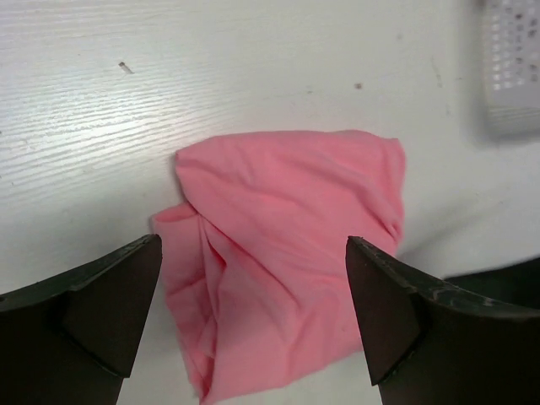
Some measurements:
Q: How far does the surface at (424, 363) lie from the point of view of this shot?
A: 75 mm
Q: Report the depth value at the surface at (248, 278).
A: 255 mm
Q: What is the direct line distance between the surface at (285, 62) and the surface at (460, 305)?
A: 255 mm
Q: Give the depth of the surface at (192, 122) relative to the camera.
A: 254 mm
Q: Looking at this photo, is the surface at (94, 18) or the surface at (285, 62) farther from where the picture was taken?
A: The surface at (285, 62)
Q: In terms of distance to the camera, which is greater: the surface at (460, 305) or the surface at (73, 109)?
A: The surface at (73, 109)
